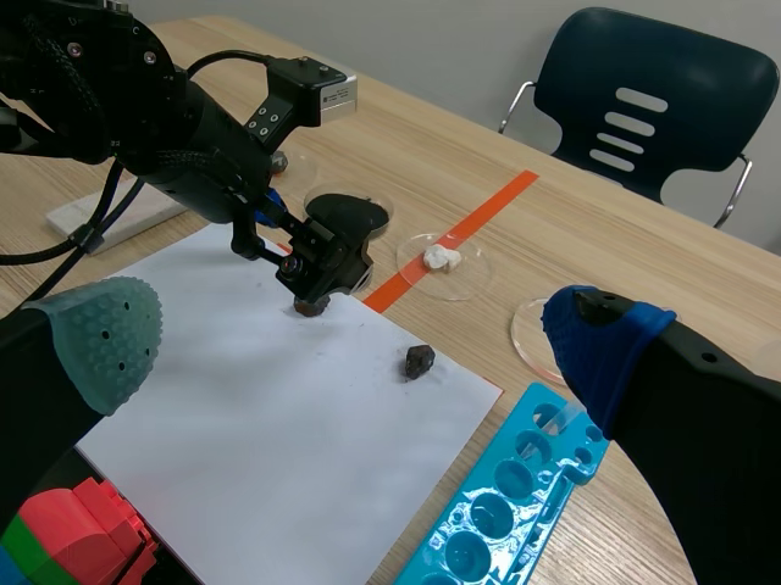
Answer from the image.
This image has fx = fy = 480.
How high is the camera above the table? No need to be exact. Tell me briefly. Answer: It's 292 millimeters up.
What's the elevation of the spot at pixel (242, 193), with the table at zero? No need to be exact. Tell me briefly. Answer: Its height is 137 millimeters.
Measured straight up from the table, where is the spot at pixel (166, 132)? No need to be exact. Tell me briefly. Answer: It's 176 millimeters up.
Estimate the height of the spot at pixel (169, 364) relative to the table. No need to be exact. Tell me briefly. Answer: It's 0 millimeters up.
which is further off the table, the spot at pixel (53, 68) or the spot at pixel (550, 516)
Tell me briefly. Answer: It's the spot at pixel (53, 68).
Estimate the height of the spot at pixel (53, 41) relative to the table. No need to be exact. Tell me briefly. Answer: It's 219 millimeters up.
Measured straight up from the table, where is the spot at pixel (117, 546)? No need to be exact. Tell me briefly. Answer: It's 27 millimeters up.
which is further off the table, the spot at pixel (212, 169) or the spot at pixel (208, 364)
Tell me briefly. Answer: The spot at pixel (212, 169) is higher.
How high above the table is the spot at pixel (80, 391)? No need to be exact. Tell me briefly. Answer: Its height is 211 millimeters.
